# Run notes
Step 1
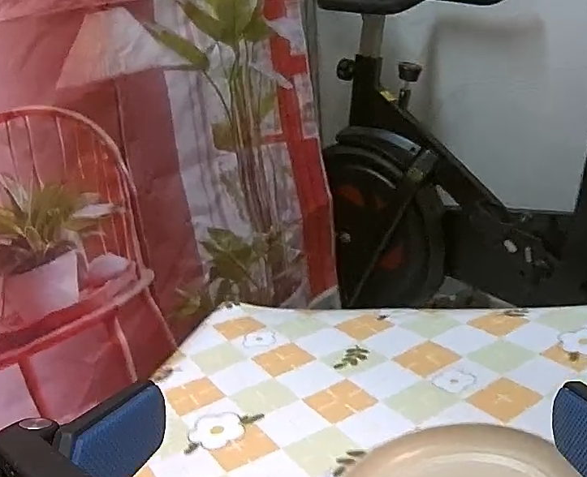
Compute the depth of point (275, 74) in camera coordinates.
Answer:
126.2 centimetres
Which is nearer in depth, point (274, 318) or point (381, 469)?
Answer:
point (381, 469)
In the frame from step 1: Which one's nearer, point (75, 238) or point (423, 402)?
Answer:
point (423, 402)
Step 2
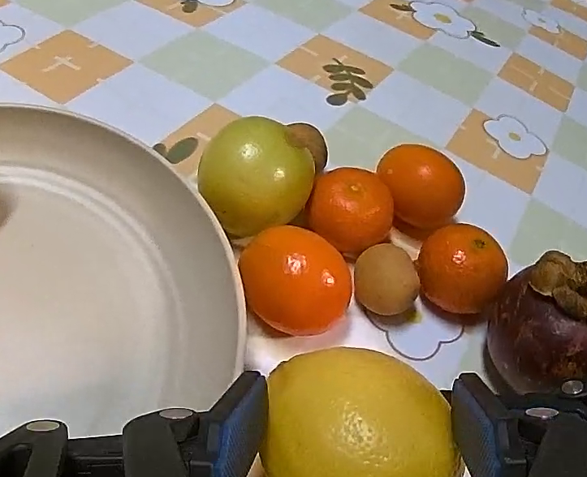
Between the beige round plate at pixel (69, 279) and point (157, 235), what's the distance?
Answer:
3.7 centimetres
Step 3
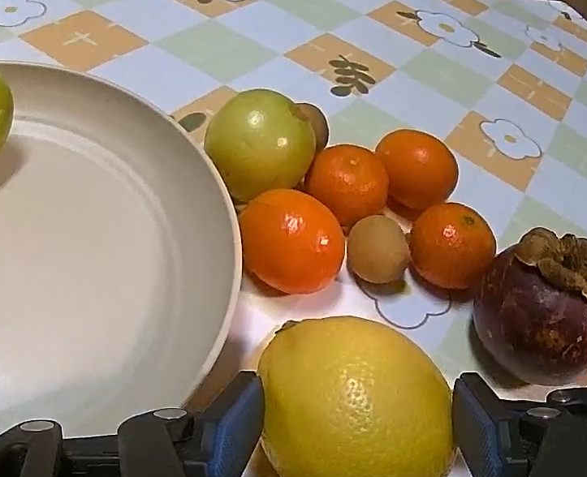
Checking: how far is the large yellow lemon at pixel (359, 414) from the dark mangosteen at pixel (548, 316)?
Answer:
9.5 centimetres
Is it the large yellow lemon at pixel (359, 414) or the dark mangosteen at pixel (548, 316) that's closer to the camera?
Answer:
the large yellow lemon
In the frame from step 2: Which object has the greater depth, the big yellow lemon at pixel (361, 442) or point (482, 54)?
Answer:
point (482, 54)
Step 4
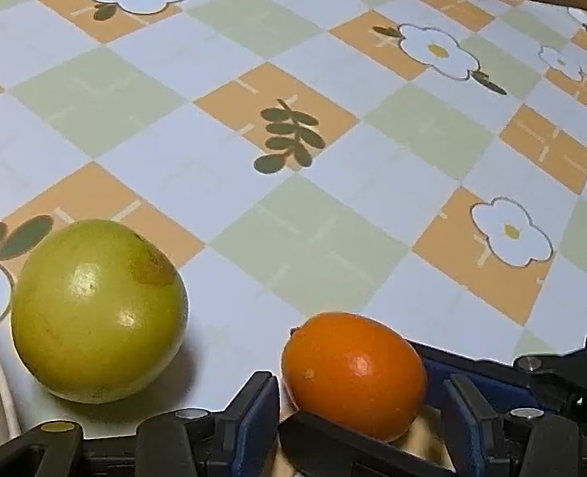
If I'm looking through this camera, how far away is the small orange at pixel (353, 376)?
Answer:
15.2 centimetres
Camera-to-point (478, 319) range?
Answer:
22.0 centimetres
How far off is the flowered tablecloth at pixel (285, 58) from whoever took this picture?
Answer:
29.5 centimetres
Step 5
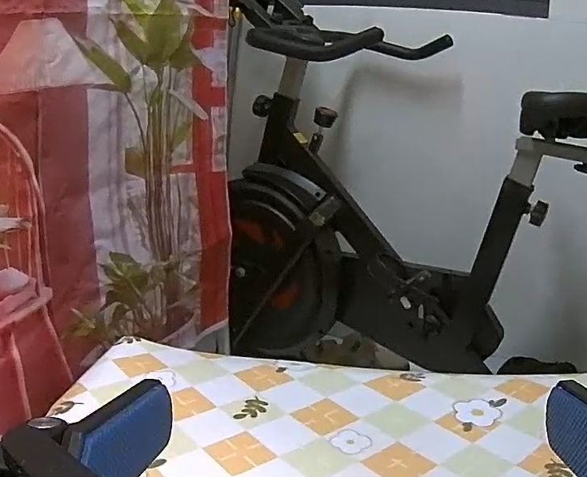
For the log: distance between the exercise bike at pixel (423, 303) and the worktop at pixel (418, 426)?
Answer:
73.0 centimetres
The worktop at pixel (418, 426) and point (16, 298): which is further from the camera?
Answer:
point (16, 298)
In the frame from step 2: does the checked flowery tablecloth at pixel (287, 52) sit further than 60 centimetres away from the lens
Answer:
no
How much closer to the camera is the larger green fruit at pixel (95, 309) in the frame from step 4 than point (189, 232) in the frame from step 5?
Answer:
118.7 centimetres
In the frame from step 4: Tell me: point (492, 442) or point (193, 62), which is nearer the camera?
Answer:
point (492, 442)
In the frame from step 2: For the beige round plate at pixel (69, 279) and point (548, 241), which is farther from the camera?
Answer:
point (548, 241)
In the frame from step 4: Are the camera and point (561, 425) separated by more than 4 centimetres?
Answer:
yes
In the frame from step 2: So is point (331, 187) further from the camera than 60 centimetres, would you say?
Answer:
no
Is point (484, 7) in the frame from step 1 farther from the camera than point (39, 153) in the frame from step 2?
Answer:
yes
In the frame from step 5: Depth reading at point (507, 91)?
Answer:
137.4 centimetres
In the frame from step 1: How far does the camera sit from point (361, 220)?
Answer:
153.4 centimetres
